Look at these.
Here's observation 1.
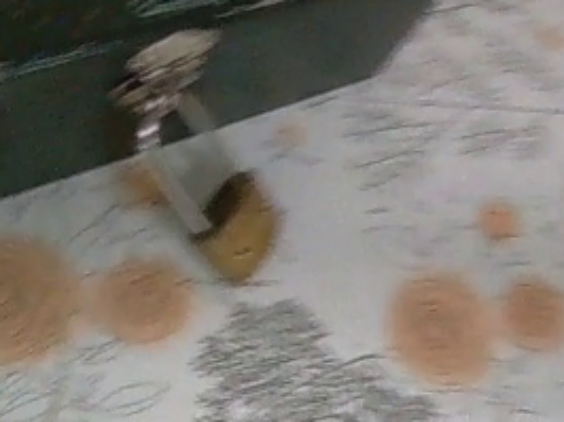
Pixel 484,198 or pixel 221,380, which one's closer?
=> pixel 221,380
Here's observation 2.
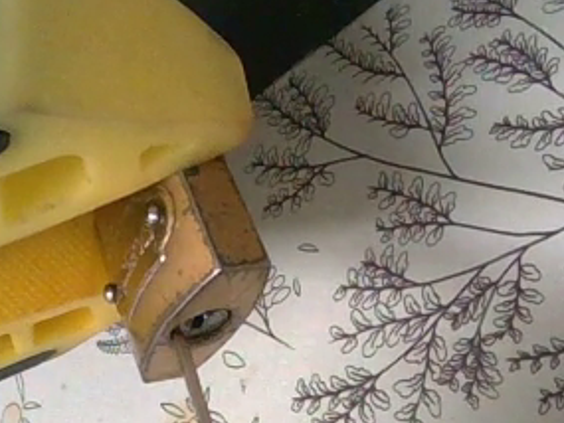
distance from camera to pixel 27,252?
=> 4.1 in
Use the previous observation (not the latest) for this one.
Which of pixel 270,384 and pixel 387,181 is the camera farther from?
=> pixel 387,181
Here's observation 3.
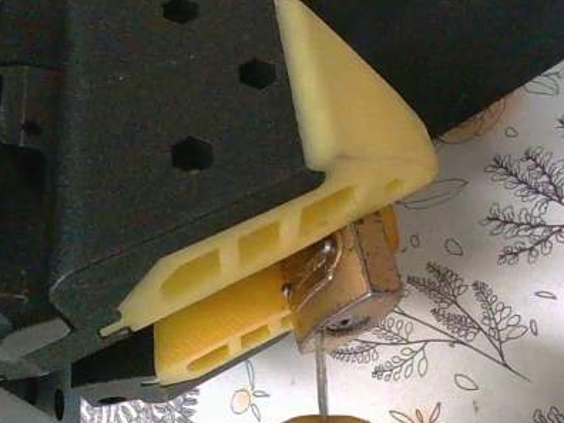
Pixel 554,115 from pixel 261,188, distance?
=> 4.2 in
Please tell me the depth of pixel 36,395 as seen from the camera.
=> 4.0 in
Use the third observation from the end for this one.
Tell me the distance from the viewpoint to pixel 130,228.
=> 10.9 in
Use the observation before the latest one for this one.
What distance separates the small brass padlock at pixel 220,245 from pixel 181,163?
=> 0.4 in
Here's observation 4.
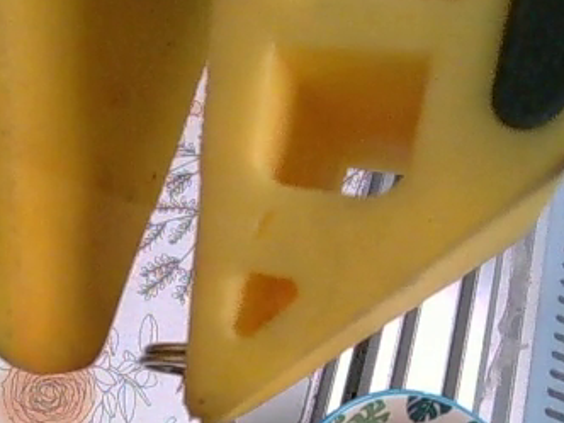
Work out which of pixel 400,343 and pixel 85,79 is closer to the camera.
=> pixel 85,79
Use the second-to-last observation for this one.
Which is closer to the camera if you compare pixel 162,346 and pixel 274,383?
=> pixel 162,346
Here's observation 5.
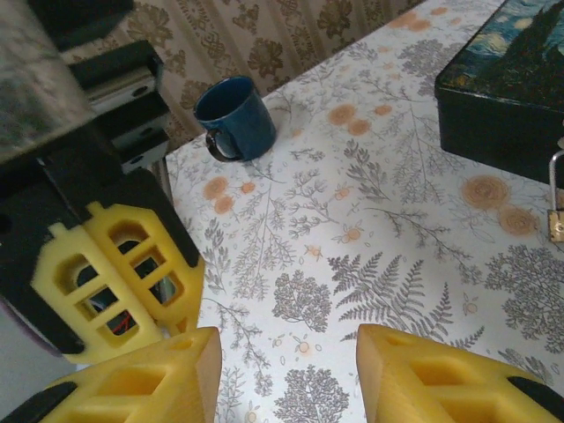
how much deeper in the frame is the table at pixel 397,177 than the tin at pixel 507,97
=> 4.1 in
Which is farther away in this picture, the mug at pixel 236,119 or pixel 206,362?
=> the mug at pixel 236,119
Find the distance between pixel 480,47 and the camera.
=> 12.5 in
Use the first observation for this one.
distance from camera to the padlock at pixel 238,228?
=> 10.4 in
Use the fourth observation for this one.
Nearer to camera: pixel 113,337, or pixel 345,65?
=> pixel 345,65
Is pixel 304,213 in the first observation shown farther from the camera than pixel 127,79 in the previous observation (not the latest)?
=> yes
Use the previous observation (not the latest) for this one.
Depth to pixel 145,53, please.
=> 3.1 in
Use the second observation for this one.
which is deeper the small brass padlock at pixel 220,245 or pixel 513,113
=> pixel 513,113
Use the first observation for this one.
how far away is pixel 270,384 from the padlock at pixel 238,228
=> 2.1 in
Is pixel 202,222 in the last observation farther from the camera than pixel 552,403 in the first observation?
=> yes
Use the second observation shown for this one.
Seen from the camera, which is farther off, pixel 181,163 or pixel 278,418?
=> pixel 278,418
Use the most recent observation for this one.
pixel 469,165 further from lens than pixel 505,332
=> yes
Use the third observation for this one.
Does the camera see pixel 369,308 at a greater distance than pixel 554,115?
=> no
